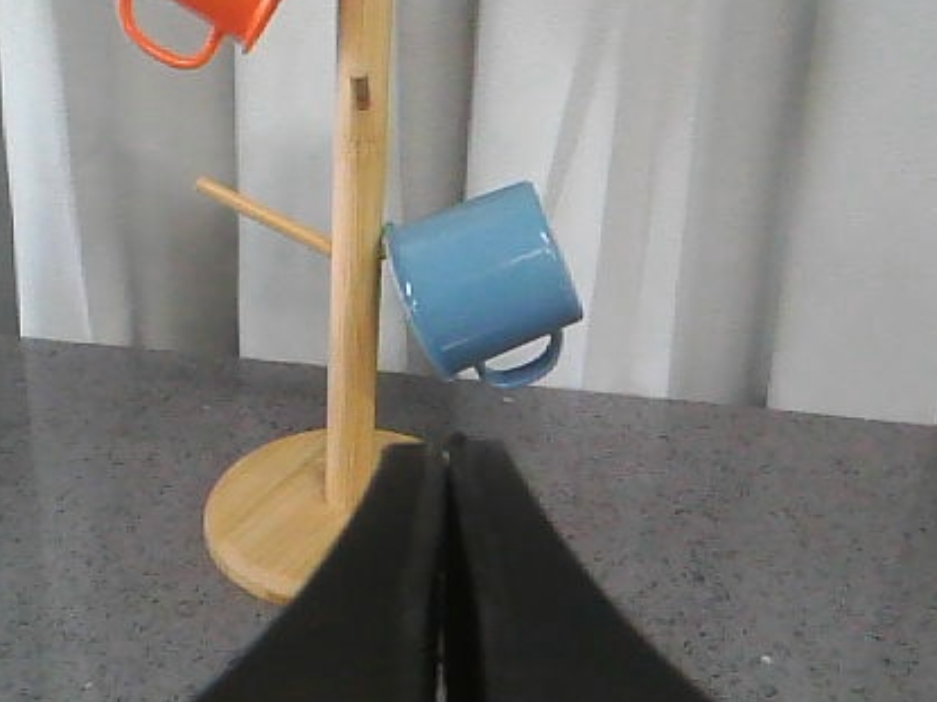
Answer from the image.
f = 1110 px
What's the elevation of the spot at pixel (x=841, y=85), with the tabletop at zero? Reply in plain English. Relative to the tabletop, the height of the spot at pixel (x=841, y=85) is 7.6 inches.
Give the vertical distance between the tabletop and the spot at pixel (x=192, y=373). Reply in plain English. Relative to the tabletop, the height of the spot at pixel (x=192, y=373) is 0.0 inches.
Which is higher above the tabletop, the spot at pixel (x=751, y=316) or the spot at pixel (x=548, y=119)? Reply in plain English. Of the spot at pixel (x=751, y=316) and the spot at pixel (x=548, y=119), the spot at pixel (x=548, y=119) is higher.
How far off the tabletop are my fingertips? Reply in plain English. The tool tip's height over the tabletop is 9.7 inches.
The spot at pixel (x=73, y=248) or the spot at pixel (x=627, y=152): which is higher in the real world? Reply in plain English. The one that's higher is the spot at pixel (x=627, y=152).
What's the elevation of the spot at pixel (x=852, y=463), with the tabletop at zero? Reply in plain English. Relative to the tabletop, the height of the spot at pixel (x=852, y=463) is 0.0 inches.
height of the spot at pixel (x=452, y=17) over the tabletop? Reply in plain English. The spot at pixel (x=452, y=17) is 8.3 inches above the tabletop.
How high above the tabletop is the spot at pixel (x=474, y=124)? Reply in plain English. The spot at pixel (x=474, y=124) is 6.1 inches above the tabletop.
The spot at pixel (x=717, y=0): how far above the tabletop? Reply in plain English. Relative to the tabletop, the height of the spot at pixel (x=717, y=0) is 9.1 inches.
